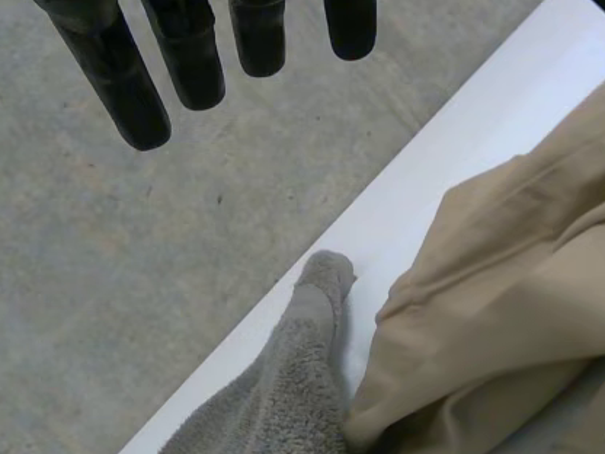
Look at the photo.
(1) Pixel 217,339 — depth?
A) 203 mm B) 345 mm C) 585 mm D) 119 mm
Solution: C
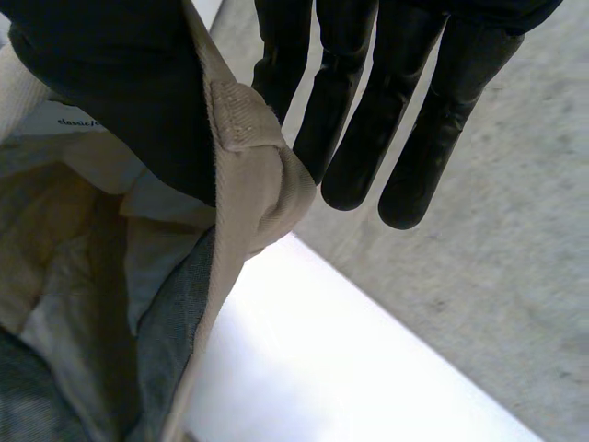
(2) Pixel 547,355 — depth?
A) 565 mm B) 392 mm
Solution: A
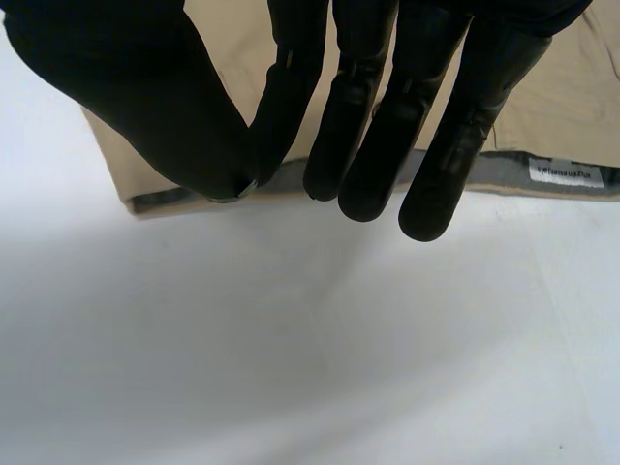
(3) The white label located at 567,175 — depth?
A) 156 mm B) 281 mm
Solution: B
